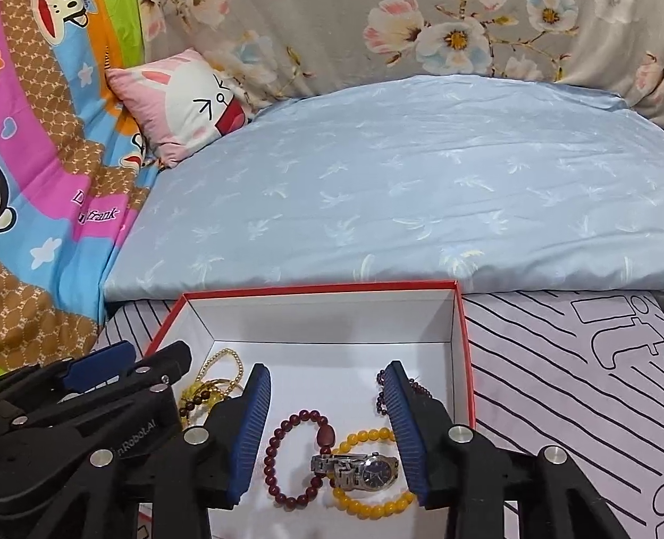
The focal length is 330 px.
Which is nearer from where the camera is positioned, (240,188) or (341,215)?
(341,215)

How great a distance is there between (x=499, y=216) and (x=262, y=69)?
0.89 metres

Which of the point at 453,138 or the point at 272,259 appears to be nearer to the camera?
the point at 272,259

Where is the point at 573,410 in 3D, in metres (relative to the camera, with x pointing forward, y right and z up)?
(0.170, 0.171, -0.096)

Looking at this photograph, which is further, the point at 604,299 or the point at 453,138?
the point at 453,138

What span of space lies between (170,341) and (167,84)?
0.77 m

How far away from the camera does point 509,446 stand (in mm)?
168

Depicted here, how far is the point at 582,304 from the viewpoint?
0.24 meters

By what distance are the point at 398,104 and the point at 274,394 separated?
2.356 ft

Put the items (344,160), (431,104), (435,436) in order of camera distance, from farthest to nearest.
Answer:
1. (431,104)
2. (344,160)
3. (435,436)

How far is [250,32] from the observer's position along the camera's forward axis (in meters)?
0.78

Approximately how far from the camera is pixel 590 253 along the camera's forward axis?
0.24 metres

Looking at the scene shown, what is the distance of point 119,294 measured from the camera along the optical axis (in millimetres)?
375

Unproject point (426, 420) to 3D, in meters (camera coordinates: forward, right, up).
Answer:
(0.082, 0.026, -0.041)

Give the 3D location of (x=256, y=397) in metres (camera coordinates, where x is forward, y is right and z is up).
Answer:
(0.097, -0.024, -0.040)

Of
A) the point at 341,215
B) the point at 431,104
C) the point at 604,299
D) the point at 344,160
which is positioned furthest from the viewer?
the point at 431,104

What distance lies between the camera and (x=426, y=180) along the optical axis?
396 mm

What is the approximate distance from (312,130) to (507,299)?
0.56 m

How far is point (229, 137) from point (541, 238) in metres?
0.80

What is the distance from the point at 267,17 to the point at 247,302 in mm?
908

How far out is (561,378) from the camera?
19.2cm

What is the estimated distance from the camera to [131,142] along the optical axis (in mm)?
660

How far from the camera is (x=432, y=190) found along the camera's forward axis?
37.3 cm
